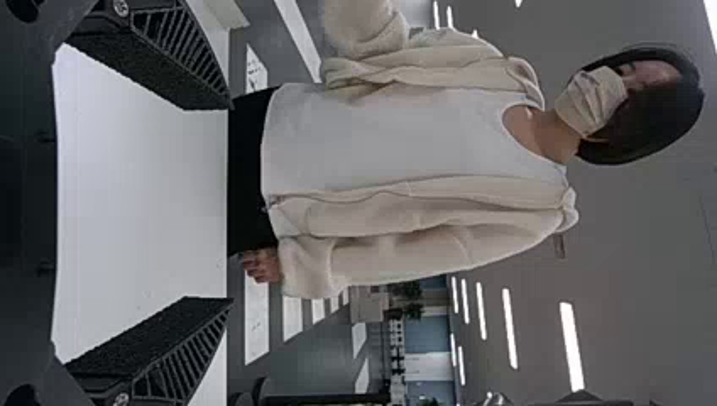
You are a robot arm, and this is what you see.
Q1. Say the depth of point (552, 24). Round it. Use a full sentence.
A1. From where the picture was taken, point (552, 24) is about 3.7 metres away.

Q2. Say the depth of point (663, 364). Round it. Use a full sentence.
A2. From where the picture was taken, point (663, 364) is about 2.4 metres away.

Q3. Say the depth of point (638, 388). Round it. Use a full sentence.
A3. From where the picture was taken, point (638, 388) is about 2.7 metres away.

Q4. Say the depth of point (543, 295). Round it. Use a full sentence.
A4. From where the picture was taken, point (543, 295) is about 4.4 metres away.

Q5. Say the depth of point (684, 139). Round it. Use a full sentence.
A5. From where the picture was taken, point (684, 139) is about 2.1 metres away.

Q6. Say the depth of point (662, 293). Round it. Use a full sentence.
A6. From where the picture was taken, point (662, 293) is about 2.4 metres away.

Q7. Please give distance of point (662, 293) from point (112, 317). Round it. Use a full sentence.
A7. The distance separating point (662, 293) and point (112, 317) is roughly 3.0 metres.

